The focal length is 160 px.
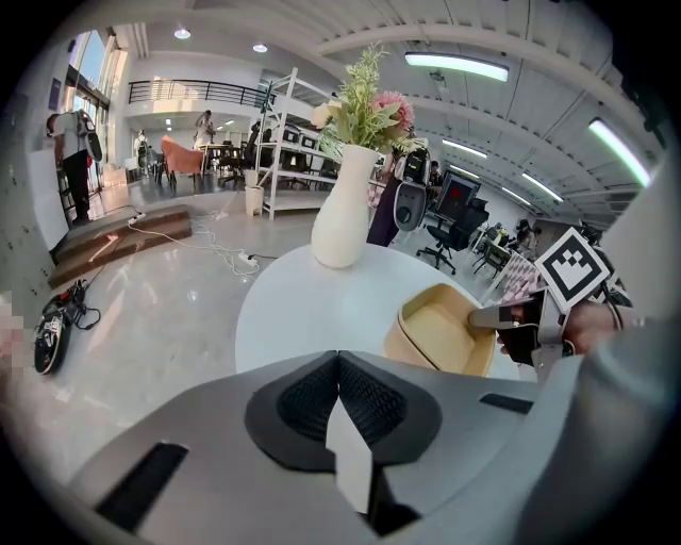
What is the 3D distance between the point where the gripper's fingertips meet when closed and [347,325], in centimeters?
9.2

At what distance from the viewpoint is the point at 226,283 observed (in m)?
0.999

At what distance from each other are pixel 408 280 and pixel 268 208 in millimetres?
2337

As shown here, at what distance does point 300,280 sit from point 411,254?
93.00 inches

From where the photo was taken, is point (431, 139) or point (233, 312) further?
point (431, 139)

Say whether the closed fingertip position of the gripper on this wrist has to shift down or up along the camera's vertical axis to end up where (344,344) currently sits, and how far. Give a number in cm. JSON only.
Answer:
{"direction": "down", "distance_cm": 2.5}

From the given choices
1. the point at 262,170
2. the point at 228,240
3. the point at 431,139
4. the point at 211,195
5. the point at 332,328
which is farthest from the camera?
the point at 431,139

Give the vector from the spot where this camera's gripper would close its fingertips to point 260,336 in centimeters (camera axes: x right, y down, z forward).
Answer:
(-8.9, 1.0, 4.6)

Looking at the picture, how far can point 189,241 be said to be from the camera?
1240 mm

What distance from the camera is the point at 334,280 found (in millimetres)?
268

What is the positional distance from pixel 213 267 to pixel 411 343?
1.407 m

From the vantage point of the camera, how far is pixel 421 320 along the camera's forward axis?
0.744ft

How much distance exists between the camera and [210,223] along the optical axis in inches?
63.48

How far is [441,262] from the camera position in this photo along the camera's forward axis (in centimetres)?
234.4

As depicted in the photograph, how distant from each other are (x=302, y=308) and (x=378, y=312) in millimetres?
112

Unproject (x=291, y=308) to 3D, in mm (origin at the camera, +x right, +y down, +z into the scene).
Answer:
(-59, 40, 200)

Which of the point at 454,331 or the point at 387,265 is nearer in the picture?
the point at 454,331

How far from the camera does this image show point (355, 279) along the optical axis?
0.286 meters

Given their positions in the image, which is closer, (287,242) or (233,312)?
(233,312)

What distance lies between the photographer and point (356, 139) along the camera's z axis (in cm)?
18.3

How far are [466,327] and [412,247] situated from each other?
2640mm

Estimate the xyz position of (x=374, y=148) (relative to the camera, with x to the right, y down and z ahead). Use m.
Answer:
(0.055, -0.191, 0.196)

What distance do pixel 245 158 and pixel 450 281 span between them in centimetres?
326.7

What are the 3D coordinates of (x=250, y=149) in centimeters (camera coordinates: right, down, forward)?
(-143.6, -213.6, 206.2)

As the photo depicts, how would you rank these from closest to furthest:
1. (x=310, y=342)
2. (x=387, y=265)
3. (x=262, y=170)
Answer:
(x=310, y=342), (x=387, y=265), (x=262, y=170)

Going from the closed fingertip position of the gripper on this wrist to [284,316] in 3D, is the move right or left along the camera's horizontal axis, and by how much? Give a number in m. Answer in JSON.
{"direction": "left", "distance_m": 0.071}

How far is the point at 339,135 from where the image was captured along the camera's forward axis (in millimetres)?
181
